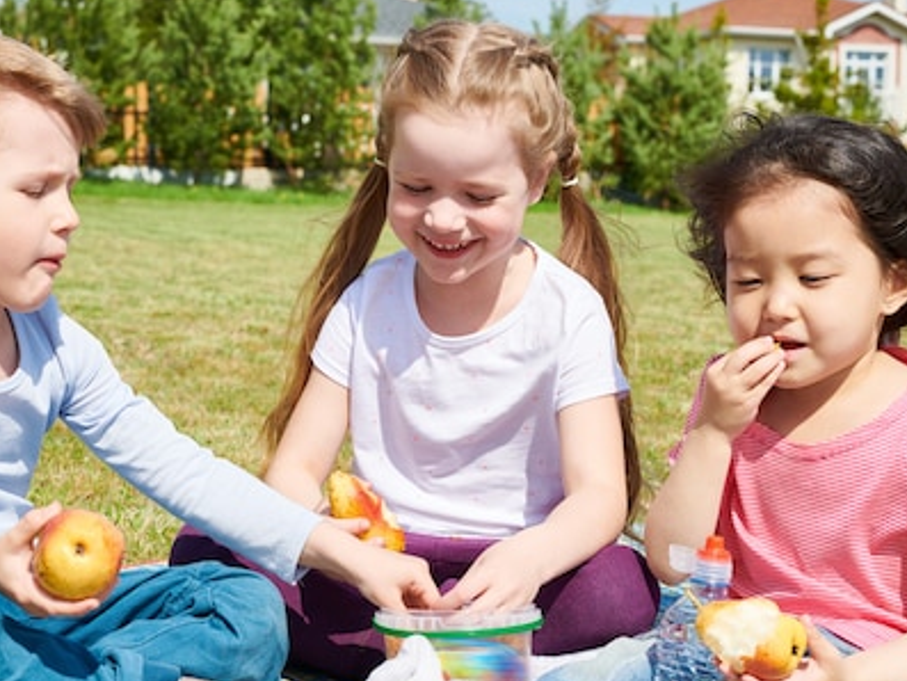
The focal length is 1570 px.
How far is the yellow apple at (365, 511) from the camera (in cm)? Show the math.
Edges: (326, 482), (405, 544)
Physical size ≈ 21.2 cm
Size in pixels = √((405 − 326)² + (544 − 482)²) = 100 px
Distance from the camera = focal length × physical size ÷ size in pixels = 1570 × 21.2 ÷ 100 = 332.8 cm
